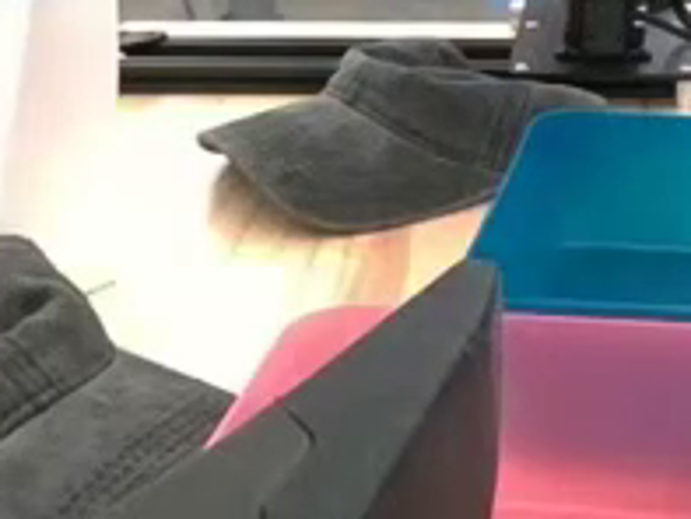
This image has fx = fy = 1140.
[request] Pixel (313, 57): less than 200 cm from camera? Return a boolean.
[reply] true
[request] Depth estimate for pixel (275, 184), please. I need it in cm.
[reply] Somewhere near 61 cm.
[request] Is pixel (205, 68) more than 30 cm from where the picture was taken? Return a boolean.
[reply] true
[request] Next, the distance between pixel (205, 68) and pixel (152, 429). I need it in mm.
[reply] They're about 455 mm apart.
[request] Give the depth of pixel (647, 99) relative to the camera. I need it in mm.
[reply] Its depth is about 730 mm.
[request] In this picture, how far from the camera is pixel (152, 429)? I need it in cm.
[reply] Close to 40 cm.
